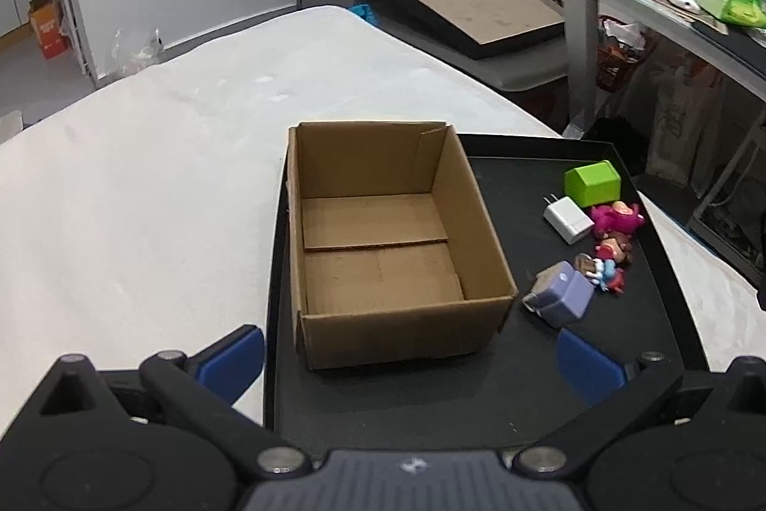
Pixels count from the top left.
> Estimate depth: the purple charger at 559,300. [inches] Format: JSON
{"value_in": 14.8}
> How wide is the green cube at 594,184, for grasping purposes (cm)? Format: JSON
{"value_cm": 4.6}
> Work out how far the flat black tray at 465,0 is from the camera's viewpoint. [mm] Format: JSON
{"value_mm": 871}
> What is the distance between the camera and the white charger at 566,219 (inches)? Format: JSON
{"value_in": 18.3}
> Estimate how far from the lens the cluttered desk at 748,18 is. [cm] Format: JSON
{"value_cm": 44.0}
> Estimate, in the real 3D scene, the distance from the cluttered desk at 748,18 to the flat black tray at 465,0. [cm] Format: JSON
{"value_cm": 58.8}
